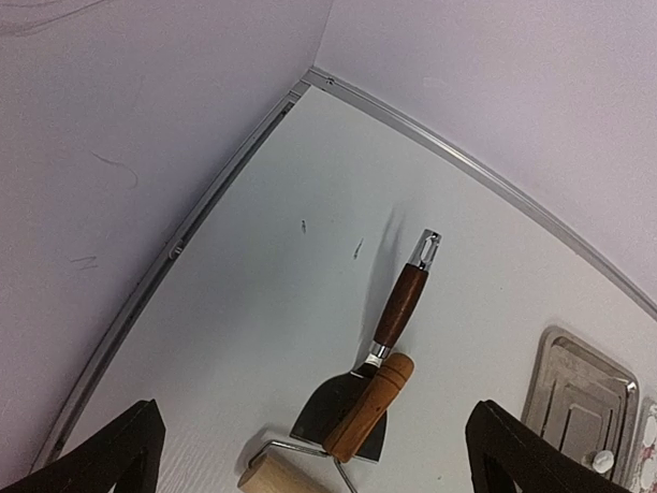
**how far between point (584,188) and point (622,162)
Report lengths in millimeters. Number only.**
76

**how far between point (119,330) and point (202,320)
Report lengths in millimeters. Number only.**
83

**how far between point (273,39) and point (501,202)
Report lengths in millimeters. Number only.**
374

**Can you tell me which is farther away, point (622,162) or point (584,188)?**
point (584,188)

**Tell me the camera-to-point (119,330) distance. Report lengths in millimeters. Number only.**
303

